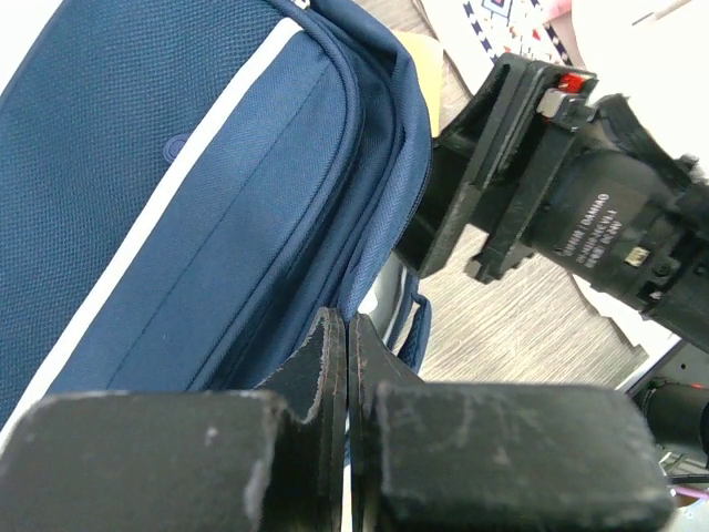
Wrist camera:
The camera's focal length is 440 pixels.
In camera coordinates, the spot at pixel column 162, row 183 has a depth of 6.3 inches.
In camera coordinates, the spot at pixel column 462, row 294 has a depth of 15.2 inches.
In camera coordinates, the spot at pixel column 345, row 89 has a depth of 6.2 inches.
